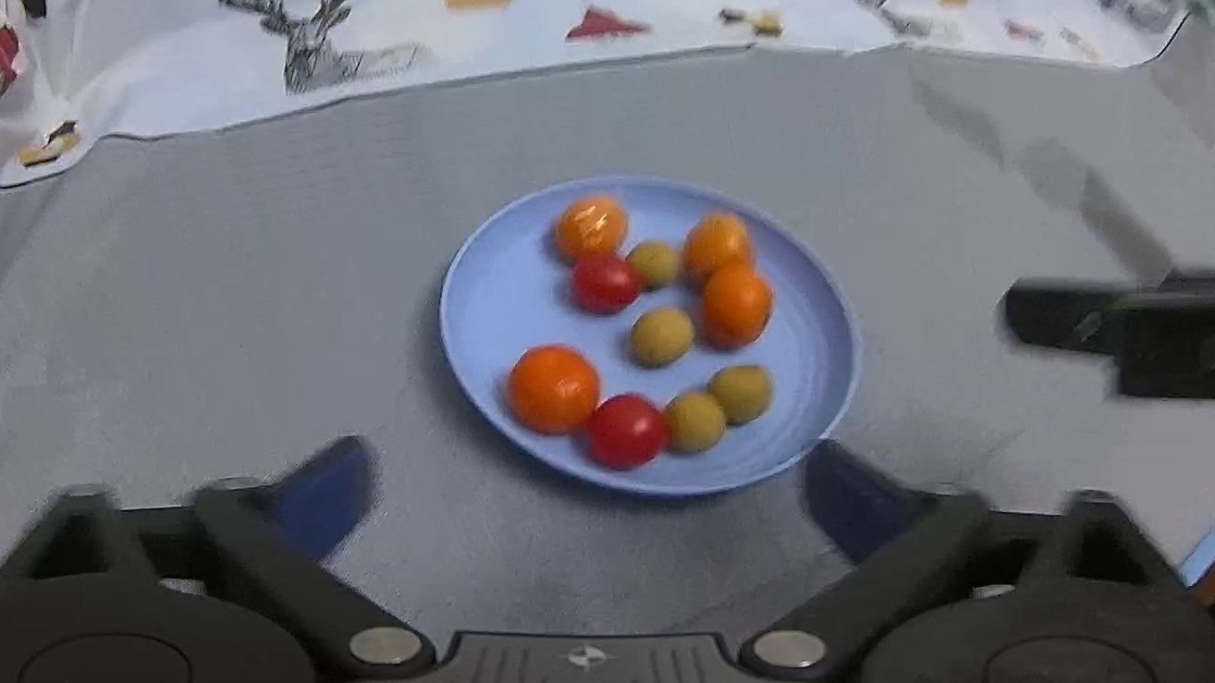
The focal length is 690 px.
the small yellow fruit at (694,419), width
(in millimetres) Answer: 25 mm
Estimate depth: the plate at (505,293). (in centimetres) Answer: 34 cm
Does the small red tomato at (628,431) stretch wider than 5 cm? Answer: no
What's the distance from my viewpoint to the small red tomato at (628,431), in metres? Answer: 0.27 m
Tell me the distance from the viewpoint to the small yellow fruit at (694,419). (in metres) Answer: 0.28 m
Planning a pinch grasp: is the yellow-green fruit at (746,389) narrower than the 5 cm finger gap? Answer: yes
